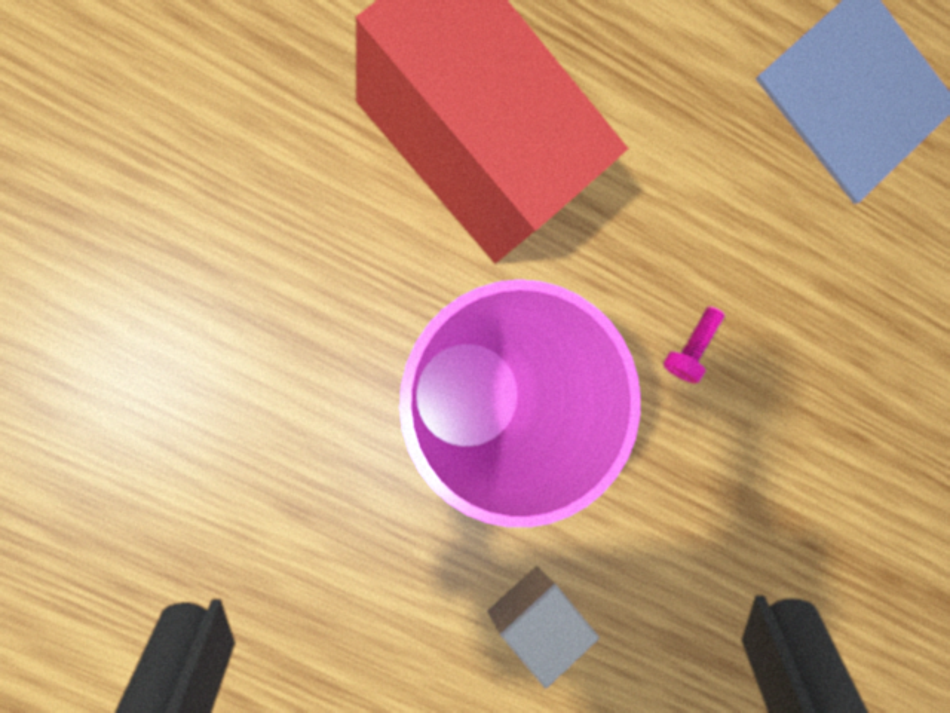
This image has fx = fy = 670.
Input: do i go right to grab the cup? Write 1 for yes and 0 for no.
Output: 1
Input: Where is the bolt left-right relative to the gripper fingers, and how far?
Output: Right 3.9 in
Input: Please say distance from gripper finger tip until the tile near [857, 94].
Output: 13.8 in
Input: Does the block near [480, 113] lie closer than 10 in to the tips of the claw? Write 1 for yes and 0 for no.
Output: 1
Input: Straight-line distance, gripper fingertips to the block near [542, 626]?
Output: 6.8 in
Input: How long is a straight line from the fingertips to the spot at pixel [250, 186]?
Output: 9.3 in
